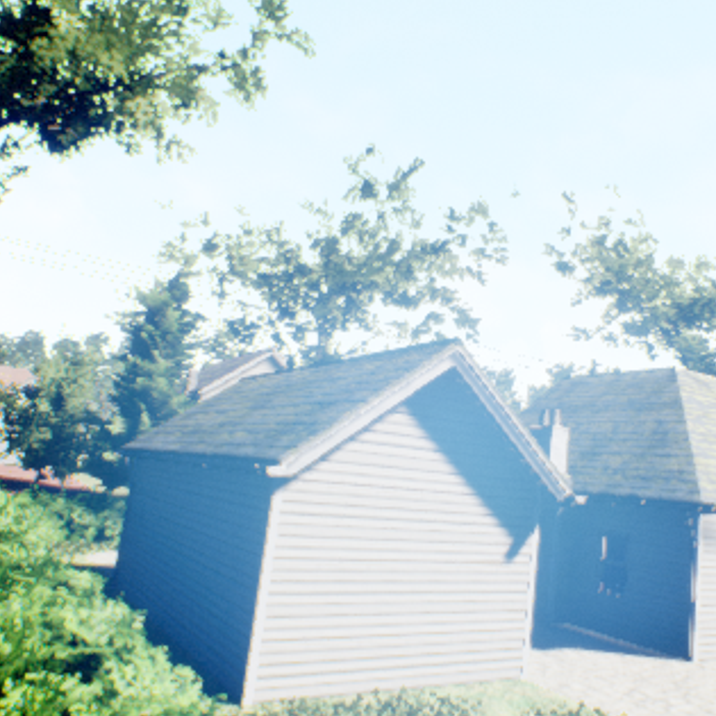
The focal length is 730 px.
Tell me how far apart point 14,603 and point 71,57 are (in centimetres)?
2253

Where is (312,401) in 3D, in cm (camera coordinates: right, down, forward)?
(-72, 80, 1361)

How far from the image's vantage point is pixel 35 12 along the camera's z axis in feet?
73.2

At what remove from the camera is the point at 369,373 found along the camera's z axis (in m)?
13.4

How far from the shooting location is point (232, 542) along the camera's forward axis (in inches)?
494

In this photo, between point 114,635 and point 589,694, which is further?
point 589,694

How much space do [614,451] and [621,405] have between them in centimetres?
314

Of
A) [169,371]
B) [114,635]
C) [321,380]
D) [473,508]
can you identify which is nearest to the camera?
[114,635]

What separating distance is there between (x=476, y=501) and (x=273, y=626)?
3991 mm

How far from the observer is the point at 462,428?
507 inches

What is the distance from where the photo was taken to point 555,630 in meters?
17.6

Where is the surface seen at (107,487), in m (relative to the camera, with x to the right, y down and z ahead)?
(-14.75, 7.98, 48.17)

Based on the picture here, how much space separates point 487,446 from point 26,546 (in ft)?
29.9

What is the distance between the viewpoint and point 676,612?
15.6 m

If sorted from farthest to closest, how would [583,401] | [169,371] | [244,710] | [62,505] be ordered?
1. [169,371]
2. [62,505]
3. [583,401]
4. [244,710]

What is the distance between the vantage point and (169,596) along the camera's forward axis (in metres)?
15.3

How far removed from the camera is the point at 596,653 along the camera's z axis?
1531 cm

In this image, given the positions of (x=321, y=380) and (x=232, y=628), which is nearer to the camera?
(x=232, y=628)

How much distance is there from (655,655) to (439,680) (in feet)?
20.5

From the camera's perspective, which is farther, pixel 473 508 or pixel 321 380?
pixel 321 380

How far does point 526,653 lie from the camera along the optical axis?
13060 mm

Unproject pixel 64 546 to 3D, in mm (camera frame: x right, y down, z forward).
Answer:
(-9498, 6350, 26644)

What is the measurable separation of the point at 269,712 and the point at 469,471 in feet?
16.1
